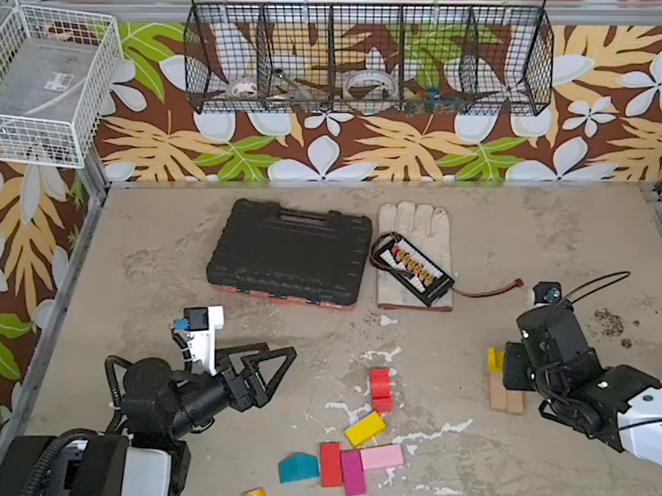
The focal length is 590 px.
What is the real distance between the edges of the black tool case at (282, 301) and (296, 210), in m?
0.196
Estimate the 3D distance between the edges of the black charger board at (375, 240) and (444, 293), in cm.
16.1
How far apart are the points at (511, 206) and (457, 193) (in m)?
0.112
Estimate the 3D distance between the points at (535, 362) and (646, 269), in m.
0.542
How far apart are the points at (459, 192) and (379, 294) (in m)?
0.312
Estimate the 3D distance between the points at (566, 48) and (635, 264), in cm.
42.0
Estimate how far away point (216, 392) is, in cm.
77.0
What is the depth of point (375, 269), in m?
1.073
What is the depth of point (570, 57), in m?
1.027
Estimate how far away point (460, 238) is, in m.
1.145
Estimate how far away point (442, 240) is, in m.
1.125
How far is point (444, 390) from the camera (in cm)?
94.9
